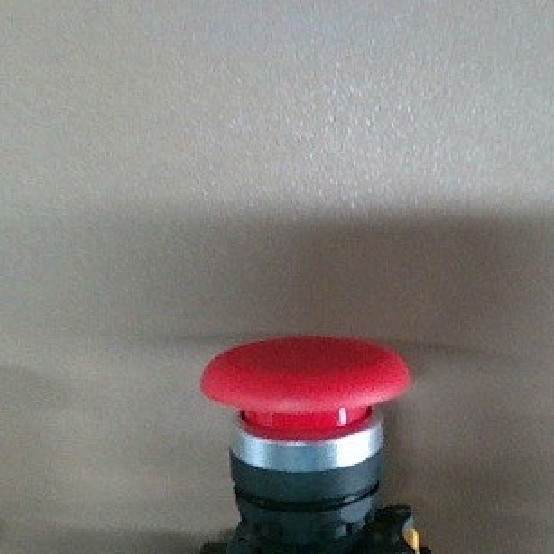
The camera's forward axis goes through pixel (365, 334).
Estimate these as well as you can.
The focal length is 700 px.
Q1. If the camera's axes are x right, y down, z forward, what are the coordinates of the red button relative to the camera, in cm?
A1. (-1.3, 0.9, 12.7)

